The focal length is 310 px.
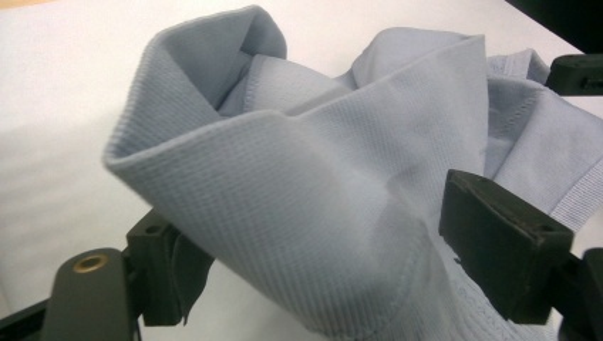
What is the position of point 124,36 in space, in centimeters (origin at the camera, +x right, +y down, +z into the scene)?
(-14.8, -11.2, 25.5)

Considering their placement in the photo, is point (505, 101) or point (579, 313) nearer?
point (579, 313)

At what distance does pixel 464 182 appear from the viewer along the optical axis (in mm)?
88

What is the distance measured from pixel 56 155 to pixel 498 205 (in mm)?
235

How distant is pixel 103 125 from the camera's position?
0.21 m

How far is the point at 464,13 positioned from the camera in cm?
40.4

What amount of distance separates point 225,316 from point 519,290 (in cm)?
14.5

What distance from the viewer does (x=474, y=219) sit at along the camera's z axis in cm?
8.2

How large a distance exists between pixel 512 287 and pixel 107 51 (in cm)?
29.3

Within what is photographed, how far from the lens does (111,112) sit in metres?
0.22

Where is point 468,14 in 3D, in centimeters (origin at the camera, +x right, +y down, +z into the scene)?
(22.0, -20.6, 40.5)

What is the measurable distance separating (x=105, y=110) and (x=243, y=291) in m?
0.16

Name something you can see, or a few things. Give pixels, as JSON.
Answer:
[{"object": "garment", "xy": [306, 185]}]

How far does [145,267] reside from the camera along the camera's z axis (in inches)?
2.65

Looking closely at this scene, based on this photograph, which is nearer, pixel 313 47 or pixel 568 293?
pixel 568 293

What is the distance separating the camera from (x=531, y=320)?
0.07 m

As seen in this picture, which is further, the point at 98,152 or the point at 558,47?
the point at 558,47

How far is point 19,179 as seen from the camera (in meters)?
0.18
